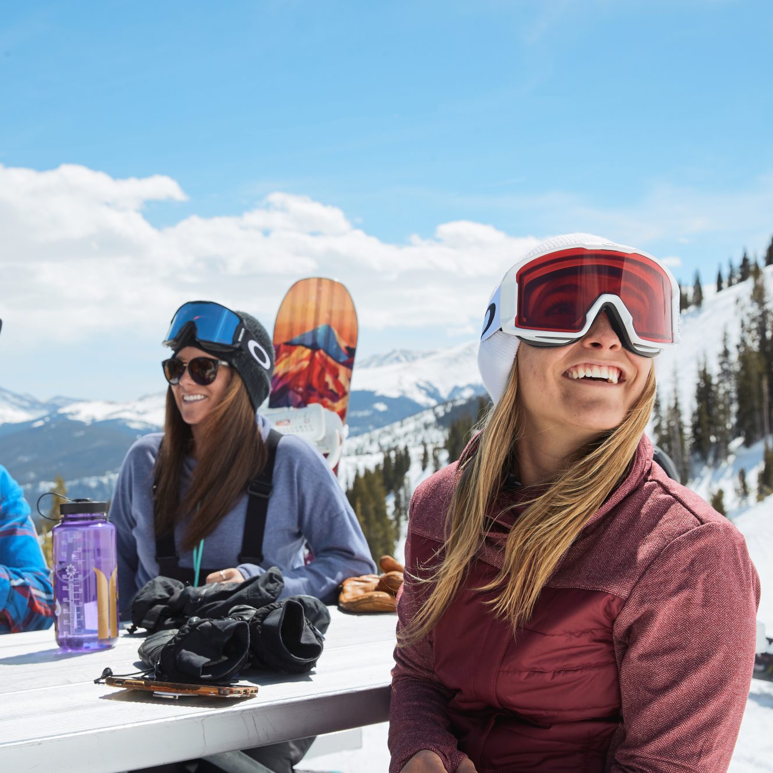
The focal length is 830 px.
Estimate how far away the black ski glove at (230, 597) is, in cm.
258.4
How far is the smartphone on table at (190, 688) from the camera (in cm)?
201.4
